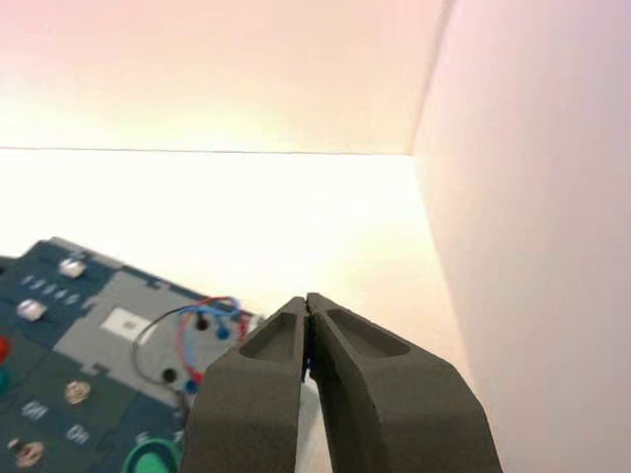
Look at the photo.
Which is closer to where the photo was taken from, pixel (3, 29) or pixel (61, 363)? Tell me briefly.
I'd say pixel (61, 363).
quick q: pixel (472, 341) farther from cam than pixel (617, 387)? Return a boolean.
True
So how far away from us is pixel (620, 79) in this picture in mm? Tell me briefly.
309 millimetres or so.
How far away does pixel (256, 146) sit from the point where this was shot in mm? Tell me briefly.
I'd say 714 millimetres.
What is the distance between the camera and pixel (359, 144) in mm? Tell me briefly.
That's 723 millimetres.
